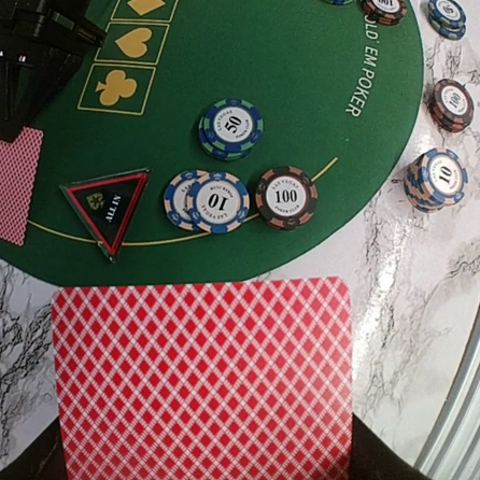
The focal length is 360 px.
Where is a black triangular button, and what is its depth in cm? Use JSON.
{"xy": [108, 202], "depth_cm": 24.6}
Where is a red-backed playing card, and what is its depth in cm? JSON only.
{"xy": [202, 379], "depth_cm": 6.8}
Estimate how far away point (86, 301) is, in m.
0.07
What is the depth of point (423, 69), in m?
0.24
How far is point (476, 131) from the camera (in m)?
0.23
